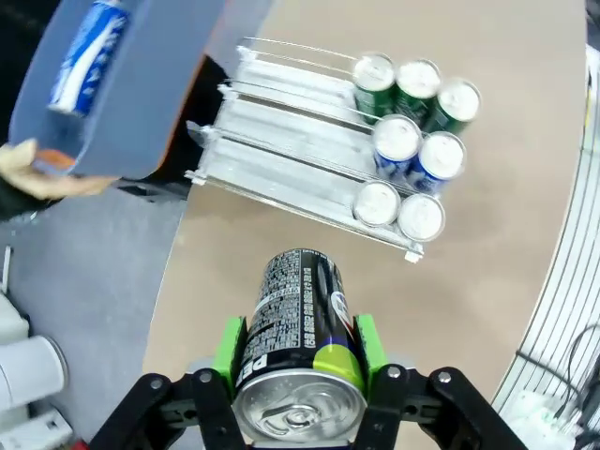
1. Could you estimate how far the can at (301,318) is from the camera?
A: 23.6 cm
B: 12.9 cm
B
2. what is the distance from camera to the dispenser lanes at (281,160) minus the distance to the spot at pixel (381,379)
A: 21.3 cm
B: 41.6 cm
B
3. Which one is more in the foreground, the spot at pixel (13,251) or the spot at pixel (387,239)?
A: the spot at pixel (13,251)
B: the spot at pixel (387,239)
B
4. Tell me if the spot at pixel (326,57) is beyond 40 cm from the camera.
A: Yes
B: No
A
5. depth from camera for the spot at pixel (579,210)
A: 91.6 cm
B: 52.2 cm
B
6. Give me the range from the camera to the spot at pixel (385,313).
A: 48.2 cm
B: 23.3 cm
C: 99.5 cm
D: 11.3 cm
A
